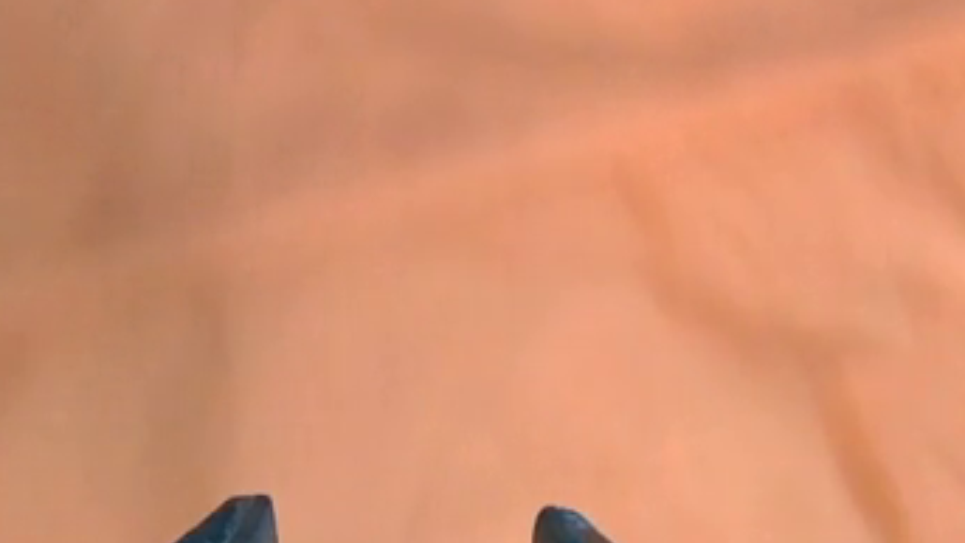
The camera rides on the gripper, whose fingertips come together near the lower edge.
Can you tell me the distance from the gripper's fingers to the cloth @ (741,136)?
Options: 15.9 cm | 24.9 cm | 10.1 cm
15.9 cm
